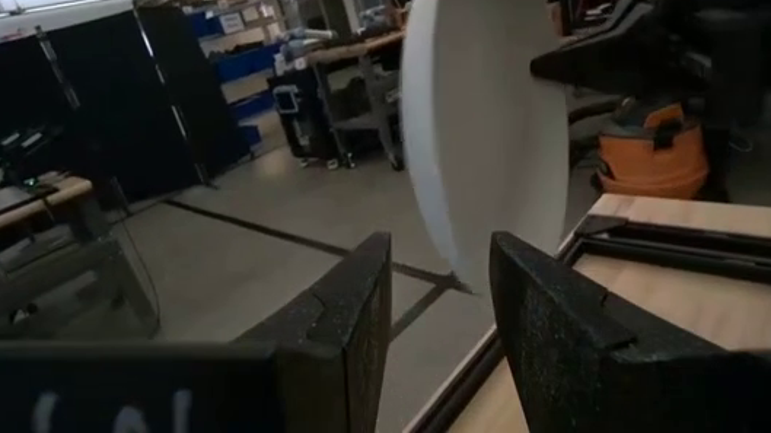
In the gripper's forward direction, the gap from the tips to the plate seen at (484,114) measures 7 inches.
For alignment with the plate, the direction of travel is right.
